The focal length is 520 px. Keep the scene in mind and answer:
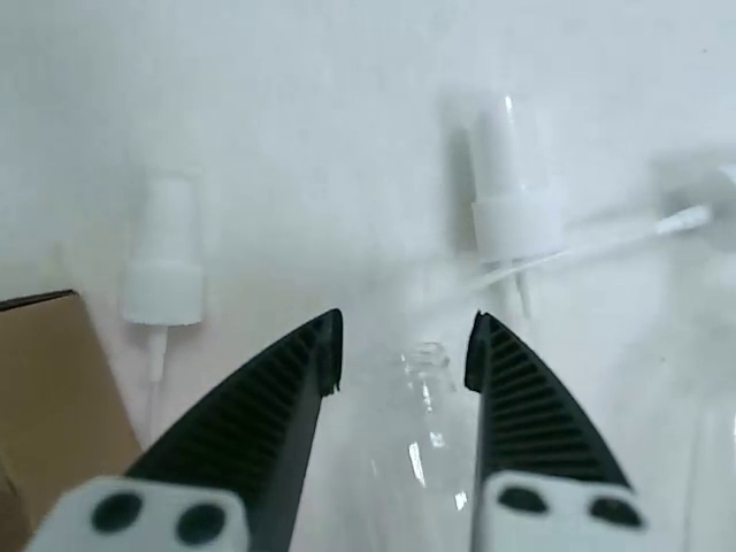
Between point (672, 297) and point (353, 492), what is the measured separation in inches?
4.97

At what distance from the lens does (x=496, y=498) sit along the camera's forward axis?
0.252ft

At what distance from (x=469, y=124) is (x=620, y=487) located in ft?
0.40

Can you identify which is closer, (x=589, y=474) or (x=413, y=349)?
(x=589, y=474)

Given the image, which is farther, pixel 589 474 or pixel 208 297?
pixel 208 297

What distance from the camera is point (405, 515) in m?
0.18

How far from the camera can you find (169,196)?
169 millimetres

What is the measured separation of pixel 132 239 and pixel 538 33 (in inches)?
5.77

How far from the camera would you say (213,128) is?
170 millimetres

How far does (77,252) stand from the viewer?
17.4 centimetres

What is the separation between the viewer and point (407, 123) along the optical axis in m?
0.17

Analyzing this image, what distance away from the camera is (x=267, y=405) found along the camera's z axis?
10.5cm

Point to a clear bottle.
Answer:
(424, 431)

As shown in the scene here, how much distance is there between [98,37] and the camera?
16.7 centimetres

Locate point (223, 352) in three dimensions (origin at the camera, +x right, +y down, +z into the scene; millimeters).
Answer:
(-53, 26, 177)

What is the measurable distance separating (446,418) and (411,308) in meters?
0.04

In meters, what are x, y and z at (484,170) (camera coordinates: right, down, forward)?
(0.033, -0.033, 0.162)

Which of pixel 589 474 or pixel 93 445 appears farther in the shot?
pixel 93 445
